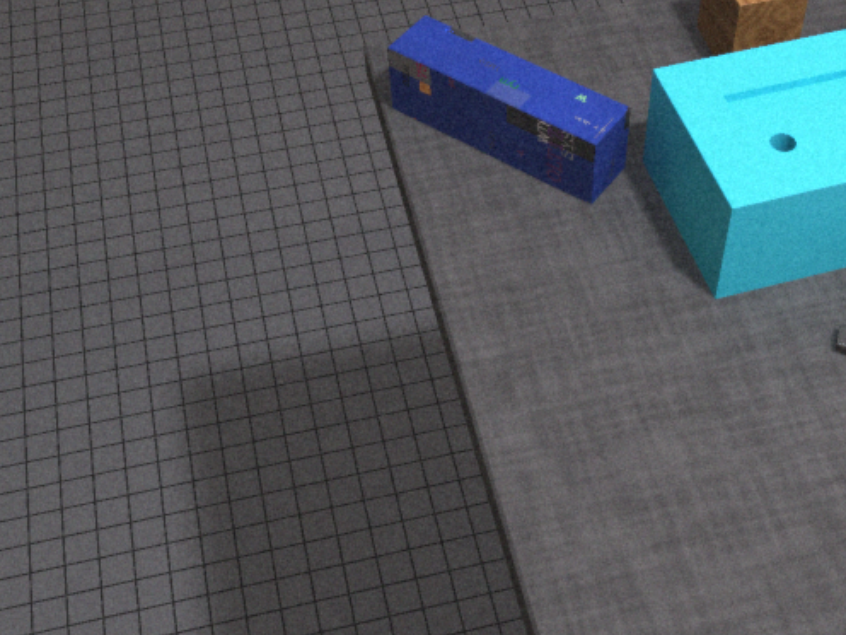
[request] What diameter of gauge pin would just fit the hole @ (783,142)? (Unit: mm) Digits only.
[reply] 15
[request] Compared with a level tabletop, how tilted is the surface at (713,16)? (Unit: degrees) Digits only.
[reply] 90
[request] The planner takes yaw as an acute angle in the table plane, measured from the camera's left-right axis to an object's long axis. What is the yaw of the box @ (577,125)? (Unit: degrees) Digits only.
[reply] 37
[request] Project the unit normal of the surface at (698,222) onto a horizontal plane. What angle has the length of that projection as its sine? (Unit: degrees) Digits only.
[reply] 90
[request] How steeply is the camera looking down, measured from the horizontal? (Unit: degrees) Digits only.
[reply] 51
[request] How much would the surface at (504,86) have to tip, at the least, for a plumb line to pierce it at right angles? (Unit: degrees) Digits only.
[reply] 0
